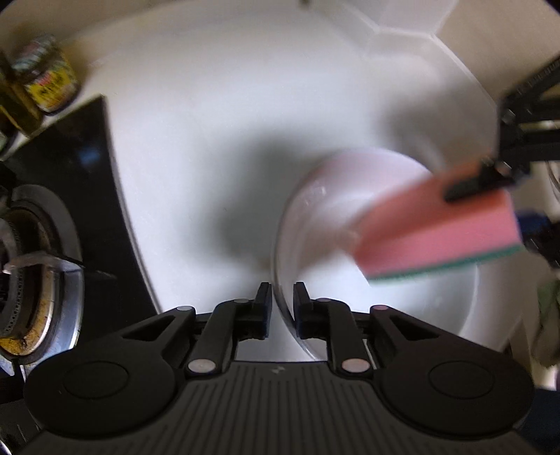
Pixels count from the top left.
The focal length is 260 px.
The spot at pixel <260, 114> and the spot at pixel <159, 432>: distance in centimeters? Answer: 26.7
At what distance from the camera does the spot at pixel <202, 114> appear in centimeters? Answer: 24.2
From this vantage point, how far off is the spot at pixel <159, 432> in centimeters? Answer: 3.7
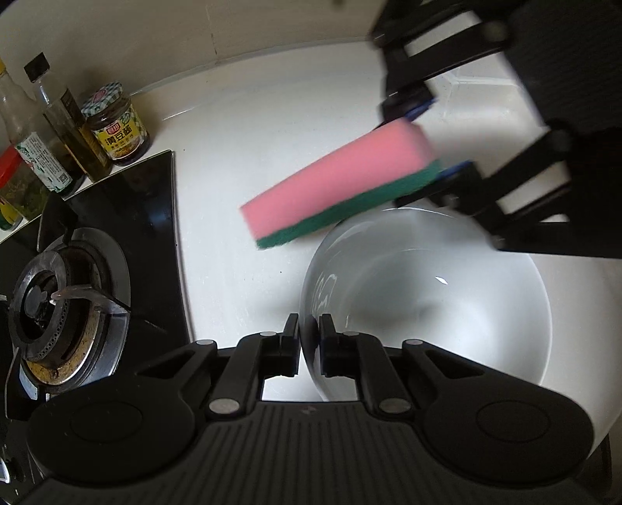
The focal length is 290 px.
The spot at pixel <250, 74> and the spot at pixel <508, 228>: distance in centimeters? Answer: 38.6
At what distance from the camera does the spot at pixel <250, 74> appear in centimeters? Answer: 34.8
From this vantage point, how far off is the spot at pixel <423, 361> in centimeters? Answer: 7.9
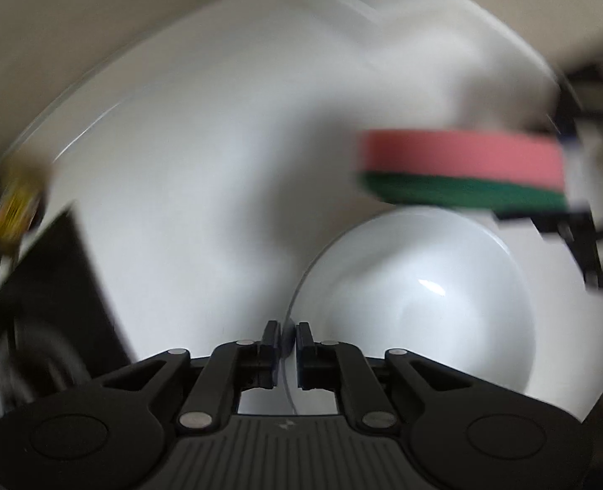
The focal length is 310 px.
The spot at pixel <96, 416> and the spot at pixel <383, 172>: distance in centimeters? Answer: 15.2
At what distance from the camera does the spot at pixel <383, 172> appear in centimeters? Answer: 15.1
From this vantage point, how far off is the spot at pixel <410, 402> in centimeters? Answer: 7.0
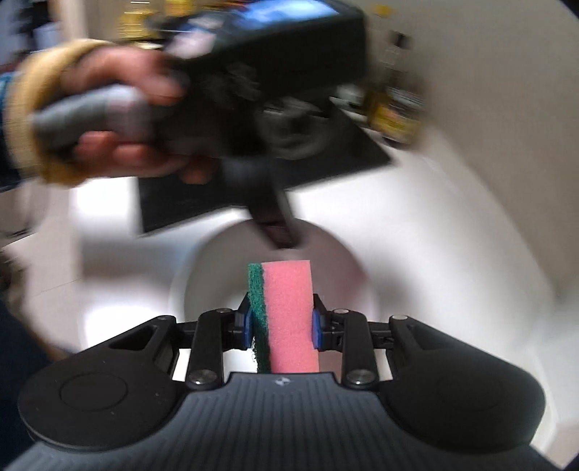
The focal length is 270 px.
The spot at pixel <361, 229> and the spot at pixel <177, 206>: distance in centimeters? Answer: 21.9
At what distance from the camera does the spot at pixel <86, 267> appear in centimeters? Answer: 24.0
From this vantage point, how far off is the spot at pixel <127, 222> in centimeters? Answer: 27.7
